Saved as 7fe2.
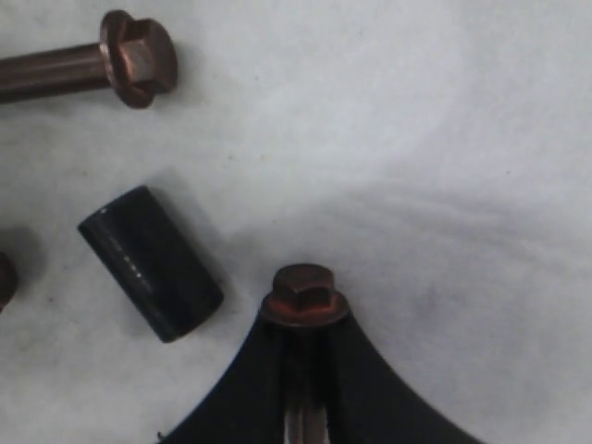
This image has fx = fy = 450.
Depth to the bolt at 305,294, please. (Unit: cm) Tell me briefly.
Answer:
About 10.2 cm.
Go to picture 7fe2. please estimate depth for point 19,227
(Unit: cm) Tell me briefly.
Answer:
11.6 cm or so.
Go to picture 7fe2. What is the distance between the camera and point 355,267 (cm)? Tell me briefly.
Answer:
Approximately 11.8 cm.
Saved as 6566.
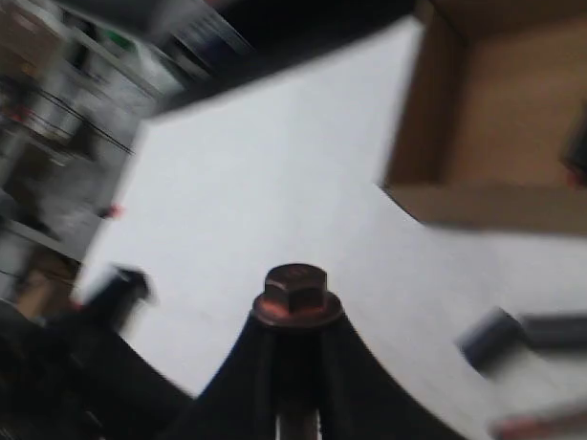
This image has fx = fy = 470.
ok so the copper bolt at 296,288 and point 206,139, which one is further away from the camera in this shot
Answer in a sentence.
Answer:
It would be point 206,139.
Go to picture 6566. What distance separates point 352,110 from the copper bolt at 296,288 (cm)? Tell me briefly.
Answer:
40.0 cm
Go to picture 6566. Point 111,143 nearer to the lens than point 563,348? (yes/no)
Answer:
no
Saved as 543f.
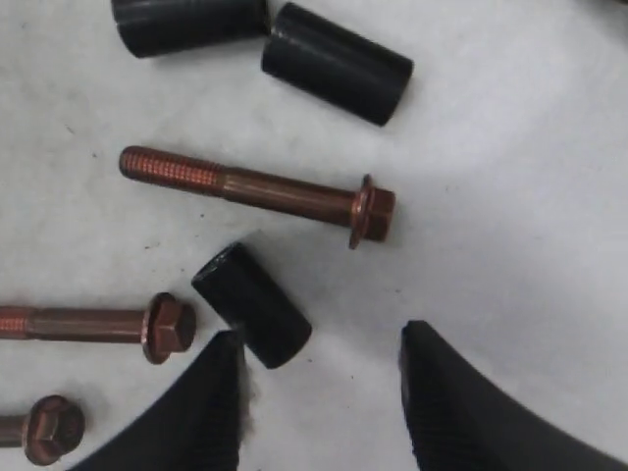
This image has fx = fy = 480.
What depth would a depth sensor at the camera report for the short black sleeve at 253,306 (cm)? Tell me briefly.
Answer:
Looks like 14.0 cm.
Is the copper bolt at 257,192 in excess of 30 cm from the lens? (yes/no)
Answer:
no
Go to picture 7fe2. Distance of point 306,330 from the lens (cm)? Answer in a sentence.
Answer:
It's about 9.9 cm away.
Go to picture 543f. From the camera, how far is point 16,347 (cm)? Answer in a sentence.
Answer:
It's 16.2 cm away.
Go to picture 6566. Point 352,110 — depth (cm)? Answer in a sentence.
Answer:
The camera is 47.6 cm from point 352,110.
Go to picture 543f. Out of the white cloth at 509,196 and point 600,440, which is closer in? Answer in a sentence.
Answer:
The nearer one is the white cloth at 509,196.
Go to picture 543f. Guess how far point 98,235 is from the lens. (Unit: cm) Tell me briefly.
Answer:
Approximately 15.1 cm.
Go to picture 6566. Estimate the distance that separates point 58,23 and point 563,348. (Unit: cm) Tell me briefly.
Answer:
About 301.4 cm.
